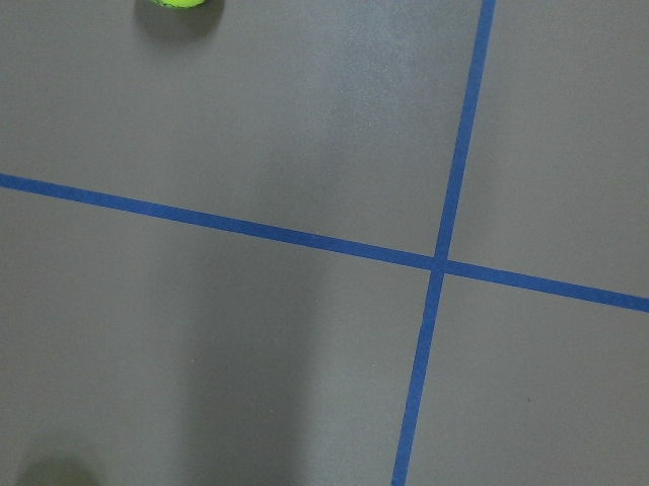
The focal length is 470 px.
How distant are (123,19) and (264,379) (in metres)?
0.298

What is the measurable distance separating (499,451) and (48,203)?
385 millimetres

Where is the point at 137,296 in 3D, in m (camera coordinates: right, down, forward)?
(-0.141, 0.042, 0.353)

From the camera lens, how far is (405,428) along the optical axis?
0.343 m

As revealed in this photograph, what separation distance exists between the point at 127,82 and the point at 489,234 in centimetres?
29.9

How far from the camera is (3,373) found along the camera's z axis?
352 millimetres

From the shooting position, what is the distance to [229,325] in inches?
13.78

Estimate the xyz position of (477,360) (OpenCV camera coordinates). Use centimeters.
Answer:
(11.2, 8.8, 34.3)

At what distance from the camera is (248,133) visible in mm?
356

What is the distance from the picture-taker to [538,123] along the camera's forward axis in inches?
13.76

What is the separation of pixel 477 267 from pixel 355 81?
0.168m

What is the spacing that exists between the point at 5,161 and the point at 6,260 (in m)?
0.077

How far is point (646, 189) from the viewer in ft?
1.132

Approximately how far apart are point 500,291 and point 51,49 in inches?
15.40

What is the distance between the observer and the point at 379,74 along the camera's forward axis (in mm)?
355

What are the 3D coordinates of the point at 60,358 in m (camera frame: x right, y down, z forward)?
(-0.199, 0.089, 0.352)

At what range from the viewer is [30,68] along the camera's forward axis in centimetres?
36.3

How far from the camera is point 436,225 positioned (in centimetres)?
34.9
